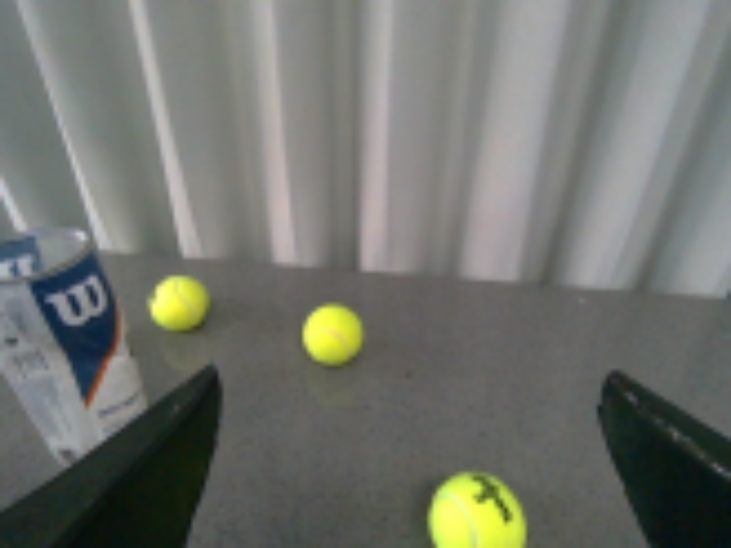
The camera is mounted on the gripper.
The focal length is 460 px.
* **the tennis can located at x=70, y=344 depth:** 29.1 centimeters.
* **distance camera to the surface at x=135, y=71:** 60.3 centimeters.
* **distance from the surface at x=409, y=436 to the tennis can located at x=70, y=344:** 29.4 centimeters.
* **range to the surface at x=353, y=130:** 62.8 centimeters.
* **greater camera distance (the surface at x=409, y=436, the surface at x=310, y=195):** The surface at x=310, y=195.
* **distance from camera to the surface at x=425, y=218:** 67.8 centimeters.
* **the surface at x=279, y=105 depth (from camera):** 58.5 centimeters.
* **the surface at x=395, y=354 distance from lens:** 53.9 centimeters.
